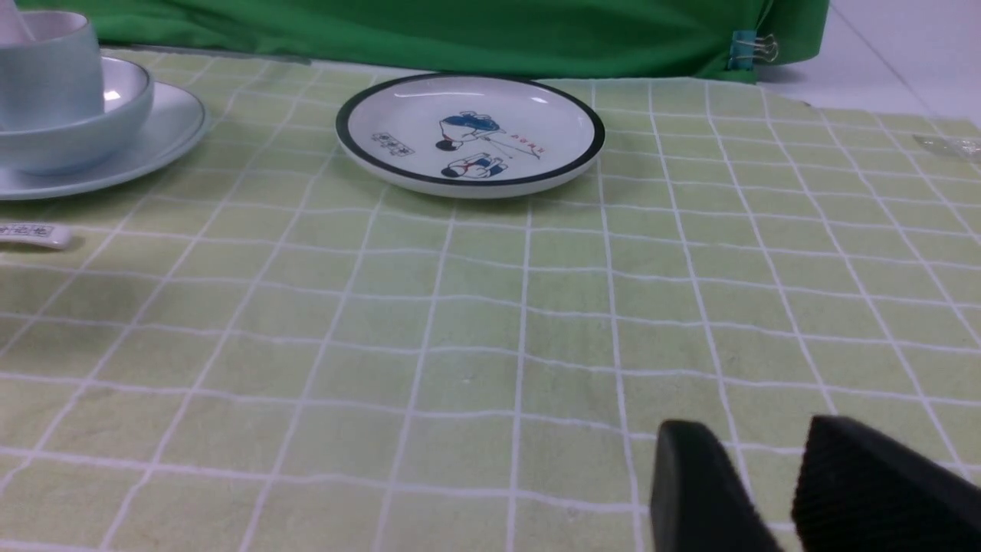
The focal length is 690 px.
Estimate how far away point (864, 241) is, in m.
0.438
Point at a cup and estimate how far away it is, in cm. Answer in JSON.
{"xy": [49, 66], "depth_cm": 40.1}
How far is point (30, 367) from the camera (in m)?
0.318
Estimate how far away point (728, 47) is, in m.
0.616
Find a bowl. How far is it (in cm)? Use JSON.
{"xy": [56, 150], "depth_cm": 40.6}
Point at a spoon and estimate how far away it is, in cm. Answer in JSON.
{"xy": [42, 234], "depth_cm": 39.2}
